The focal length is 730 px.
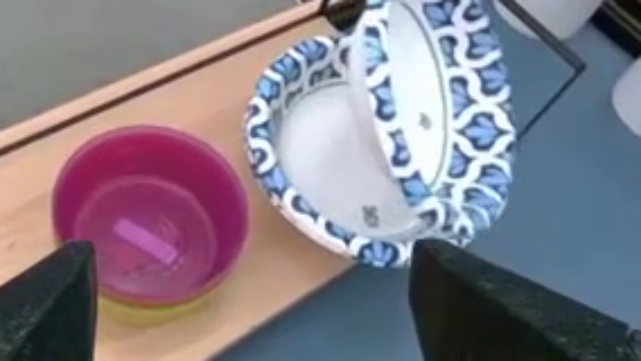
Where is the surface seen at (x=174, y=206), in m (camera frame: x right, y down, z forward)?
(-0.094, 0.017, 0.464)

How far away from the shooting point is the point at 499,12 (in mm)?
834

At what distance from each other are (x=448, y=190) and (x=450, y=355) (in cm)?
44.6

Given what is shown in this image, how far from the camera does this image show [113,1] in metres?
1.673

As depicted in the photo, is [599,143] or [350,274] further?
[599,143]

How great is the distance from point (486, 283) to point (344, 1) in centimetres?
65.3

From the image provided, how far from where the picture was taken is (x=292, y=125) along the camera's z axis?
54.9cm

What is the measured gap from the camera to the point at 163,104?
545 mm

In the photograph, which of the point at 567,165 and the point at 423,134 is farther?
the point at 567,165

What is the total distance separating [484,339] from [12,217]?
16.79 inches

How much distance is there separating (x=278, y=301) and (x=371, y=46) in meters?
0.179

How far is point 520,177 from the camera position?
0.705 m

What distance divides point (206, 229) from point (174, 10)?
1.361 m

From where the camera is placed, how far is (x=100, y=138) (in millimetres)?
432

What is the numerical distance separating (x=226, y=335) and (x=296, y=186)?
123 mm

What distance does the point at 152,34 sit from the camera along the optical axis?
5.428 ft

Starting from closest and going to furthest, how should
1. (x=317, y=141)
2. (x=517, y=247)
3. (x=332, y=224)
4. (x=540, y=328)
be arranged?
1. (x=540, y=328)
2. (x=332, y=224)
3. (x=317, y=141)
4. (x=517, y=247)

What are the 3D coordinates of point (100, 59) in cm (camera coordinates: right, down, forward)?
(-49.3, -27.0, 157.4)

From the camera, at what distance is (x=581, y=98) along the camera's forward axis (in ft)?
2.602

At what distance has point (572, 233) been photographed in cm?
68.7

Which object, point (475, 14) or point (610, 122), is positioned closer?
point (475, 14)

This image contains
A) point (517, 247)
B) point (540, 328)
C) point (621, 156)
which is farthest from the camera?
point (621, 156)

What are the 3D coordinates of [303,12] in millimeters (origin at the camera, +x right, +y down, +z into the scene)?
(-18, -160, 695)
